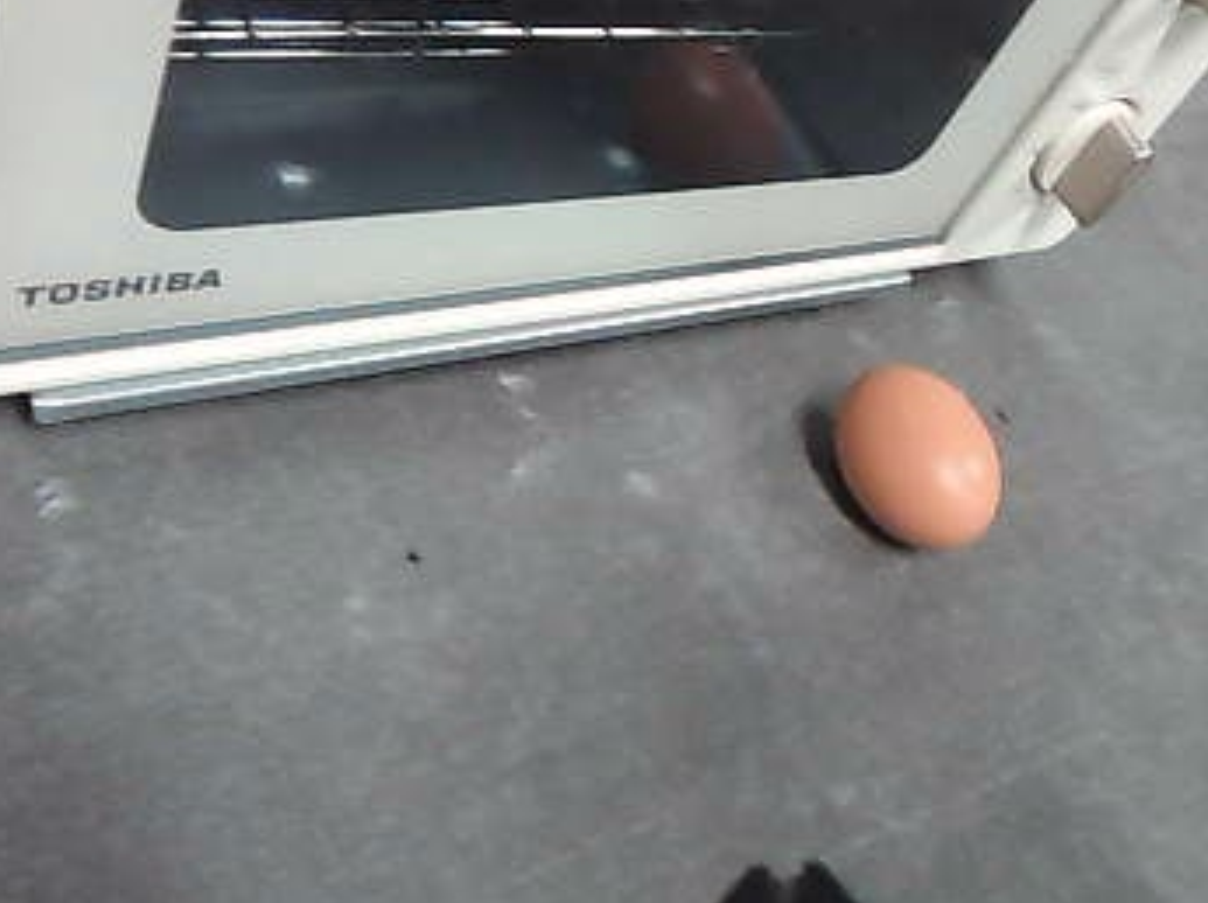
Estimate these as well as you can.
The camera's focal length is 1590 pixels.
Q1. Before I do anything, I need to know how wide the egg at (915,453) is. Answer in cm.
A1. Approx. 5.7 cm

